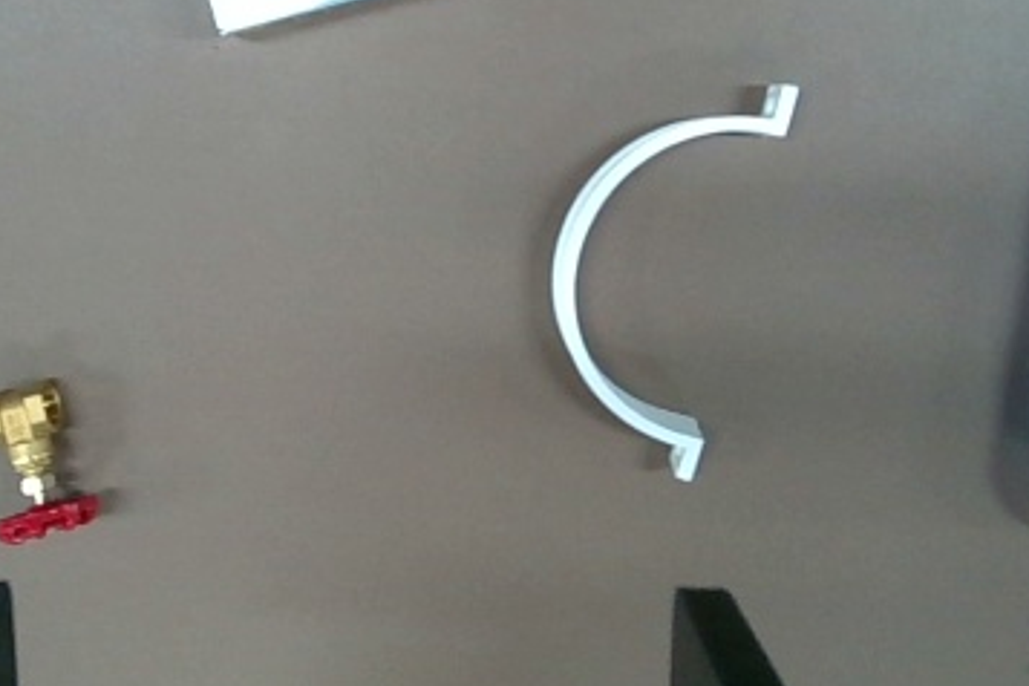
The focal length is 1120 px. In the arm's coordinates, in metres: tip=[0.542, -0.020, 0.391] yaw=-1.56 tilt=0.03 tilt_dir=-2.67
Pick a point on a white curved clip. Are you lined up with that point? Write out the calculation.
White curved clip: at (655, 422)
Spot straight below the gripper: (382, 258)
Gap right in the image ≈ 0.132 m
Gap up in the image ≈ -0.080 m
Image right, in the arm's axes = (cos(yaw), sin(yaw)) = (cos(-1.56), sin(-1.56)) = (0.011, -1.000)
Image up, in the arm's axes = (-sin(yaw), cos(yaw)) = (1.000, 0.011)
Move = gap right * image right + gap up * image up = 0.132 * (0.011, -1.000) + (-0.080) * (1.000, 0.011) = (-0.079, -0.133) m
New position = tip + move = (0.542, -0.020) + (-0.079, -0.133) = (0.463, -0.153) m
Length of the move = sqrt((-0.079)^2 + (-0.133)^2) = 0.155 m
Lined up (within 0.02 m)? 0.155 >= 0.02, so no
